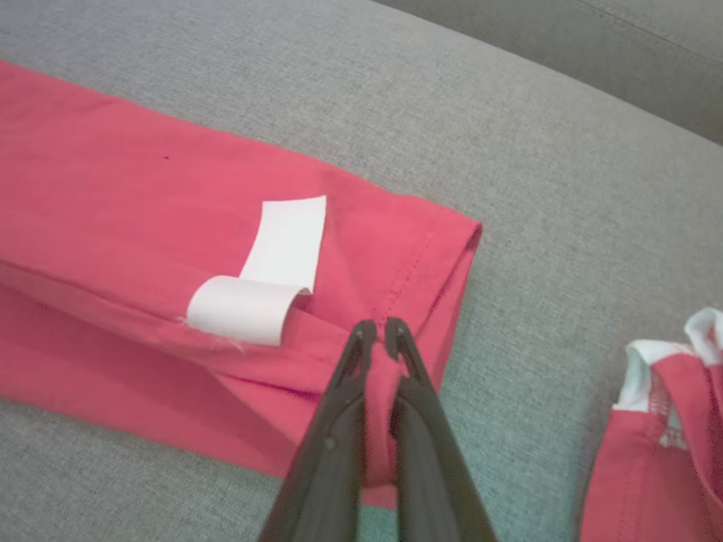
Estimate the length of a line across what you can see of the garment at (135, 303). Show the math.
Real size ≈ 13.0 cm
Edge pixels: (98, 422), (192, 124)
Apparent size = √((192 − 98)² + (422 − 124)²) = 312 px
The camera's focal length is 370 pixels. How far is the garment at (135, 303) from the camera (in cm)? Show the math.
Distance from the camera = focal length × real size ÷ apparent size = 370 × 13.0 ÷ 312 = 15.4 cm
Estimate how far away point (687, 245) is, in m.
0.185
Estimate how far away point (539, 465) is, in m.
0.140
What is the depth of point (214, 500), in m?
0.128
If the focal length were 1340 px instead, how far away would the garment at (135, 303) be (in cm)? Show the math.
Distance from the camera = focal length × real size ÷ apparent size = 1340 × 13.0 ÷ 312 = 55.8 cm
